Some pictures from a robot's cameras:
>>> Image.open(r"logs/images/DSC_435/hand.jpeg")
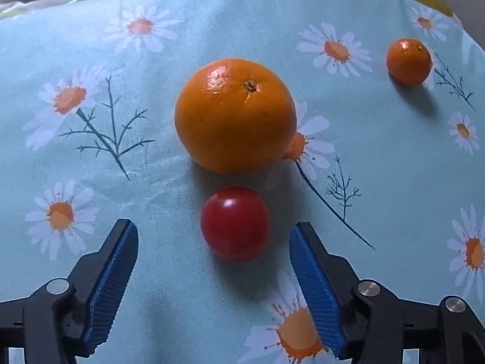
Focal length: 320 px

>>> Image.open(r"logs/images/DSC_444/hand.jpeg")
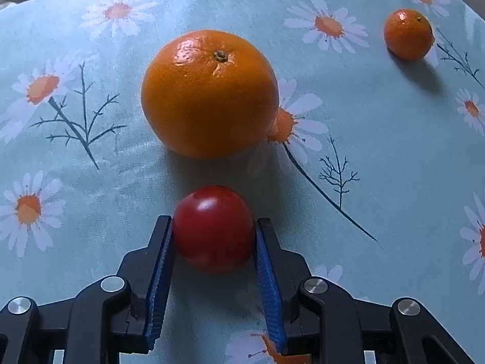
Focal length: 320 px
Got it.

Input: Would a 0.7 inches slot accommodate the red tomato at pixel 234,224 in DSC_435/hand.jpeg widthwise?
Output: no
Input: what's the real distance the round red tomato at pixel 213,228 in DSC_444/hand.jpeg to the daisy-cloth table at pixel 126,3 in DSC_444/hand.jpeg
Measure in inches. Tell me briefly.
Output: About 6.8 inches apart.
